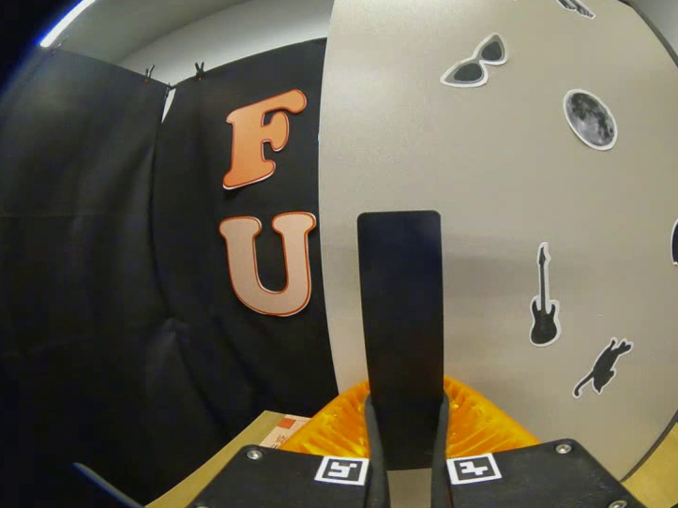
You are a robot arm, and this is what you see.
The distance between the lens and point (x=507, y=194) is 14.7 cm.
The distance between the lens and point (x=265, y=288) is 76.7 cm.
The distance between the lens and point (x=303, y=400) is 76.0 cm.
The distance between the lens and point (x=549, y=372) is 14.6 cm.
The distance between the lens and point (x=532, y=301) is 14.9 cm.
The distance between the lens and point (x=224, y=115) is 85.7 cm.
